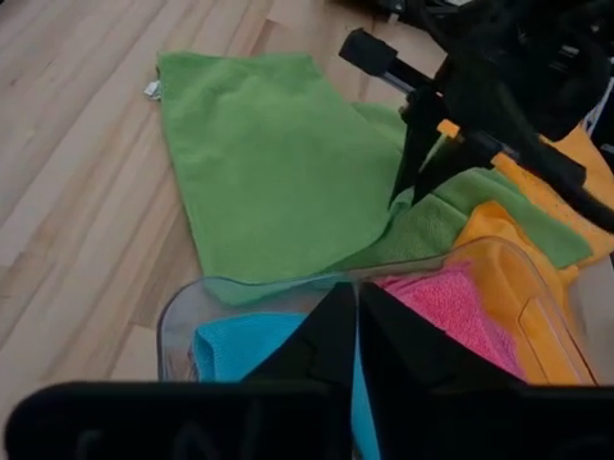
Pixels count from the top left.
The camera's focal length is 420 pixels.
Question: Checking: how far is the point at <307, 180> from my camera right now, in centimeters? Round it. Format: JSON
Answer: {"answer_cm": 38}

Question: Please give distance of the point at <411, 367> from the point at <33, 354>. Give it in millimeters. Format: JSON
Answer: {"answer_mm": 297}

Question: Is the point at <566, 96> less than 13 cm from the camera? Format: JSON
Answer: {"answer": false}

